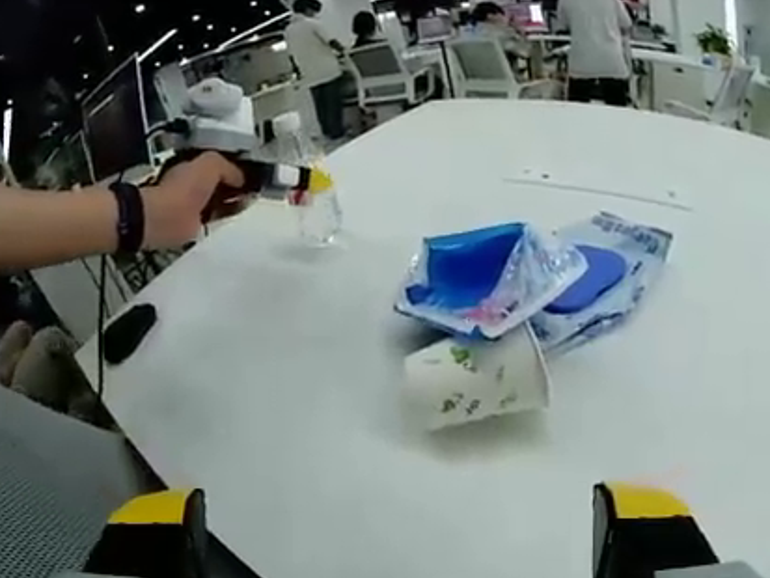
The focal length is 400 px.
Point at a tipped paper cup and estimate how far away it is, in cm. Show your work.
Position in the image: (476, 381)
Edges: (404, 393), (547, 364)
Size in the image = √((547 − 404)² + (393 − 364)²) = 146 px
Physical size ≈ 8.7 cm
Distance = focal length × physical size ÷ size in the image = 400 × 8.7 ÷ 146 = 23.8 cm
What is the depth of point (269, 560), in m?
0.210
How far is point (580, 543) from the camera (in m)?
0.181
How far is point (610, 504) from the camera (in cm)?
8.7
